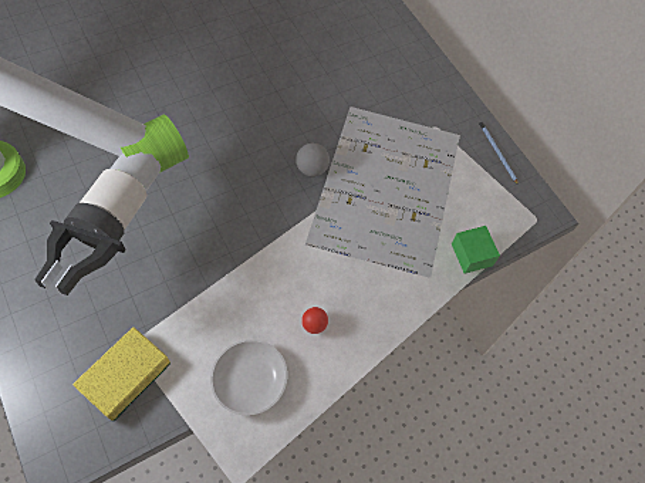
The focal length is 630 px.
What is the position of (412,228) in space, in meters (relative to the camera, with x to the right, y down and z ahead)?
(0.151, -0.023, 1.052)

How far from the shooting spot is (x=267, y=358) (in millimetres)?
937

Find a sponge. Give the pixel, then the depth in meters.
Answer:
[122, 374], 0.894 meters

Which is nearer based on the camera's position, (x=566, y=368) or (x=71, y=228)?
(x=71, y=228)

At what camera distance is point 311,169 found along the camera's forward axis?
1049 mm

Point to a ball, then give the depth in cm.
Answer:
[313, 159], 104.2 cm

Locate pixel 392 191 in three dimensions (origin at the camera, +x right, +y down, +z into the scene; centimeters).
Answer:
(12.2, -8.7, 108.3)

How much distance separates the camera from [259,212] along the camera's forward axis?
105.3 cm

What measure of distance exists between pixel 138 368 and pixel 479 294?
3.546 ft

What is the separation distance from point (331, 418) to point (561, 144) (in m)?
1.035

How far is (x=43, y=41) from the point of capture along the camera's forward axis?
1.192 m

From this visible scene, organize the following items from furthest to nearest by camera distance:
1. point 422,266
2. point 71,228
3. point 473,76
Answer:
point 473,76
point 422,266
point 71,228

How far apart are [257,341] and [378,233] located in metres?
0.268

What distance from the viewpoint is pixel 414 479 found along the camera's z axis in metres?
1.741

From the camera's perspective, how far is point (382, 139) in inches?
44.48

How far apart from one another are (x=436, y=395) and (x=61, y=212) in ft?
3.949

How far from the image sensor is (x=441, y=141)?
1.135m

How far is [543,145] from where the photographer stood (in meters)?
1.195

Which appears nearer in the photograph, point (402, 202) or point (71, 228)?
point (71, 228)
